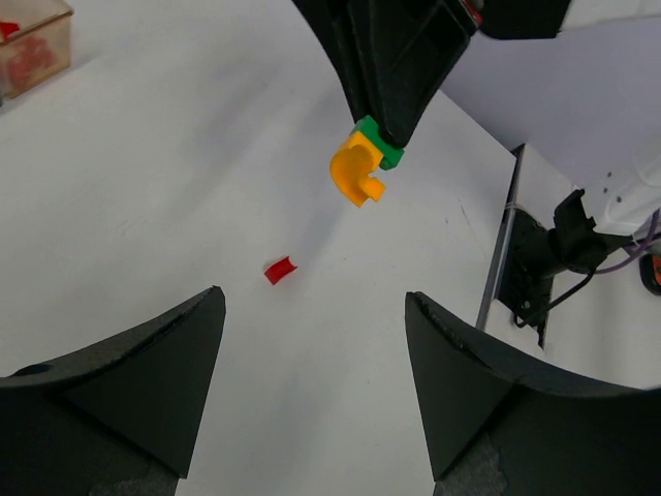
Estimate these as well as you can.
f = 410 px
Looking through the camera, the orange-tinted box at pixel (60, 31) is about 14.1 inches away.
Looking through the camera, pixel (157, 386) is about 3.7 inches away.
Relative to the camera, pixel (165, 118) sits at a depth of 17.0 inches.
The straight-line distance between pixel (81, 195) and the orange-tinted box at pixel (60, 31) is 5.9 inches.
